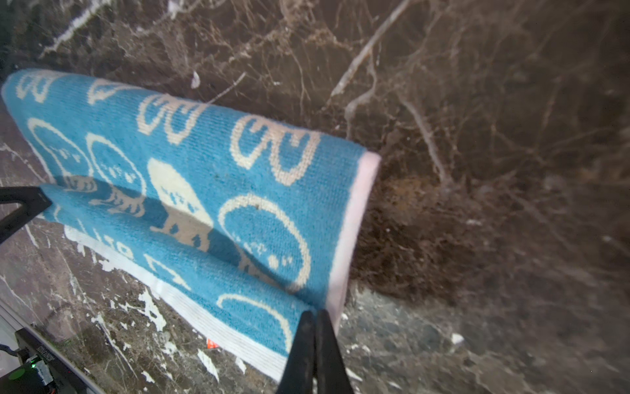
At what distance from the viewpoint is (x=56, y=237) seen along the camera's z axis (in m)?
0.25

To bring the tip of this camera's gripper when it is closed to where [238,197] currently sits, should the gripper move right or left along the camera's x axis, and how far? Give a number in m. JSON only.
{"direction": "left", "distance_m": 0.035}

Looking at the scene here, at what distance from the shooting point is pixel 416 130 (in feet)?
0.29

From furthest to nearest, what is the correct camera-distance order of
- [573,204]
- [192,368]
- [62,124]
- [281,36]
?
1. [192,368]
2. [62,124]
3. [281,36]
4. [573,204]

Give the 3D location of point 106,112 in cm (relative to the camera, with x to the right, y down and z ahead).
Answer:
(-11.1, -4.3, 11.8)

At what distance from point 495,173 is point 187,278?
15.3 cm

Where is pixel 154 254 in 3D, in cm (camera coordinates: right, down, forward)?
(-9.2, 3.0, 12.6)

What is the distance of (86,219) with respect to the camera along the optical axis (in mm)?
150

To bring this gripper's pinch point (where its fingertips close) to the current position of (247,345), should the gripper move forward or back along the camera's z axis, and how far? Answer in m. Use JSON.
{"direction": "forward", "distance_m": 0.045}

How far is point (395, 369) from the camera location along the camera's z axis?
11.3cm

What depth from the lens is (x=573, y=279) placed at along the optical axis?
7.8cm

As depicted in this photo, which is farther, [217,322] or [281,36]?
[217,322]

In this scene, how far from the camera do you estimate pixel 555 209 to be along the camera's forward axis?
0.08 meters

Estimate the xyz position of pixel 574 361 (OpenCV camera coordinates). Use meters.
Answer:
(0.098, 0.057, 0.083)

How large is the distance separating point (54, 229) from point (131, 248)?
21.5 cm

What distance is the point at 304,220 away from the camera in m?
0.09

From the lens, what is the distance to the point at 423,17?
0.08 meters

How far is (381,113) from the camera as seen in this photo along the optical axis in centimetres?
9.2

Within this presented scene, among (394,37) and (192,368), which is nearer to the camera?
(394,37)

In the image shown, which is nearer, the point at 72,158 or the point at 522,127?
the point at 522,127

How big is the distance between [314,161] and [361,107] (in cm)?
3.2

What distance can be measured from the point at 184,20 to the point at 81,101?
0.07 meters

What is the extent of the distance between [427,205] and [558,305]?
0.184ft

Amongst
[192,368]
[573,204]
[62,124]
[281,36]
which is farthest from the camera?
[192,368]

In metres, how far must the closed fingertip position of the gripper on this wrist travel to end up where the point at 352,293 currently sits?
0.03

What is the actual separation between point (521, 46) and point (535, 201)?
0.05 m

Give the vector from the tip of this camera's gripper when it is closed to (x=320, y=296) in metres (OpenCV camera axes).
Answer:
(0.004, -0.009, 0.004)
